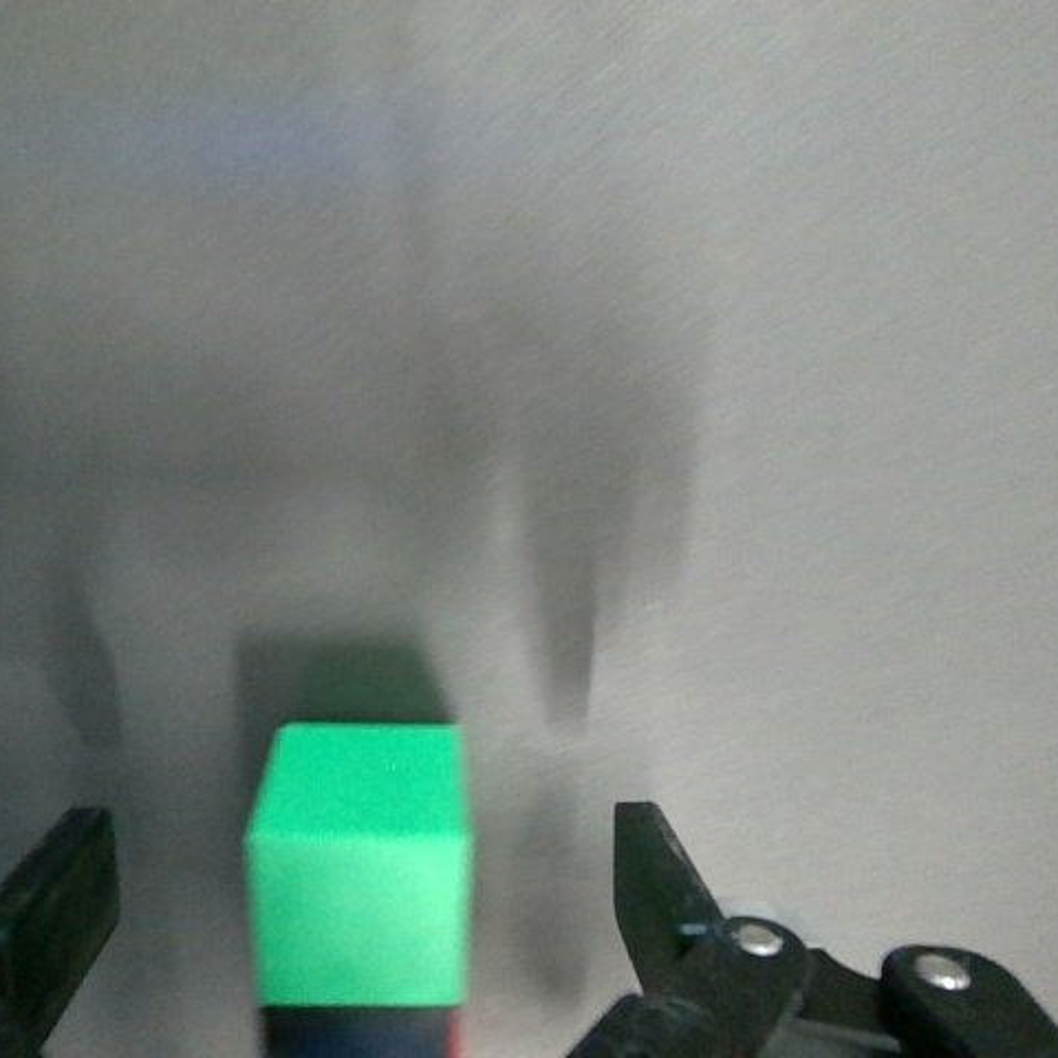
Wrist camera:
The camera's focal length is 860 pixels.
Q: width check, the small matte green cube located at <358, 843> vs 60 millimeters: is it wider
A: no
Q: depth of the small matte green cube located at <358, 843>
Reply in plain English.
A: The distance from the camera to the small matte green cube located at <358, 843> is 13.4 centimeters.
